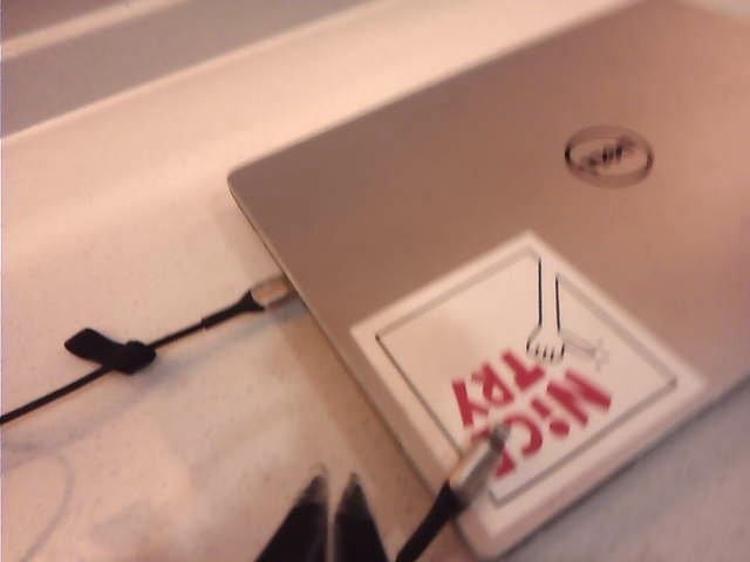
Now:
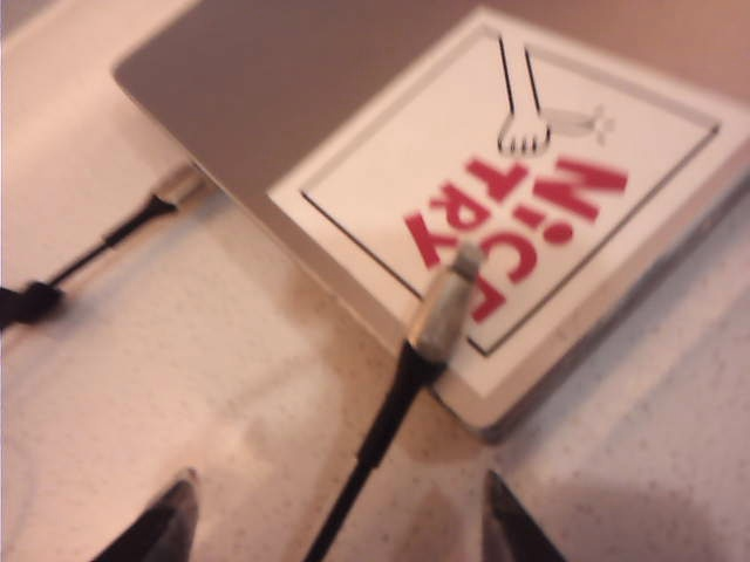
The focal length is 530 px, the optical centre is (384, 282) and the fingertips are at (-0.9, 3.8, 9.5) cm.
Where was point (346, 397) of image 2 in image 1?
[377, 503]
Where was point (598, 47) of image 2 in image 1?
[606, 293]
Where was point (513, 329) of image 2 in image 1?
[519, 491]
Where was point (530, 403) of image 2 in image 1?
[519, 547]
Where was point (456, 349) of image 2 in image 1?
[478, 497]
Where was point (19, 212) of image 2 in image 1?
[112, 262]
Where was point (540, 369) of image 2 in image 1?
[533, 525]
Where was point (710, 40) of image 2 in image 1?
[681, 313]
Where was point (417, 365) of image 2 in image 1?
[450, 504]
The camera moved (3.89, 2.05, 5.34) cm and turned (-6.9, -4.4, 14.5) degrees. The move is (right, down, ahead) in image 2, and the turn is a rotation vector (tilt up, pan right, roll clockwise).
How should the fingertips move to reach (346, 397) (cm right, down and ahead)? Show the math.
In image 1: (377, 503)
Lens distortion: small
With the camera's turn undone = (377, 503) rotated by (6.9, 4.4, -14.5) degrees = (463, 423)
Disparity in x = 463 − 346 = 117 px
Pixels from centre = 463 − 384 = 79 px
Depth = (focal length × move right − pixels from centre × move ahead) ÷ disparity = (530 × 3.89 − 79 × 5.34) ÷ 117 = (2061.7 − 421.86) ÷ 117 = 1639.84 ÷ 117 = 14.0 cm
Right of the camera = (x − centre x) × depth ÷ focal length = (346 − 384) × 14.0 ÷ 530 = -1.0 cm
Down from the camera = (y − centre y) × depth ÷ focal length = (397 − 282) × 14.0 ÷ 530 = 3.0 cm
Offset = (right, down, depth) − fingertips = (-1.0, 3.0, 14.0) − (-0.9, 3.8, 9.5) = (-0.1, -0.8, 4.5) cm
Would the fingertips close on that exact spot? no
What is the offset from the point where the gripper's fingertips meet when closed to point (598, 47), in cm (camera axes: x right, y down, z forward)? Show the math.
In image 1: (606, 293)
Lens distortion: small
With the camera's turn undone = (606, 293) rotated by (6.9, 4.4, -14.5) degrees = (645, 165)
Disparity in y = 165 − 47 = 118 px
Pixels from centre = 165 − 282 = -117 px
Depth = (focal length × move down − pixels from centre × move ahead) ÷ disparity = (530 × 2.05 − (-117) × 5.34) ÷ 118 = (1086.5 − (-624.78)) ÷ 118 = 1711.28 ÷ 118 = 14.5 cm
Right of the camera = (x − centre x) × depth ÷ focal length = (598 − 384) × 14.5 ÷ 530 = 5.9 cm
Down from the camera = (y − centre y) × depth ÷ focal length = (47 − 282) × 14.5 ÷ 530 = -6.4 cm
Offset = (right, down, depth) − fingertips = (5.9, -6.4, 14.5) − (-0.9, 3.8, 9.5) = (6.8, -10.2, 5.0) cm
Would the fingertips close on that exact spot? no
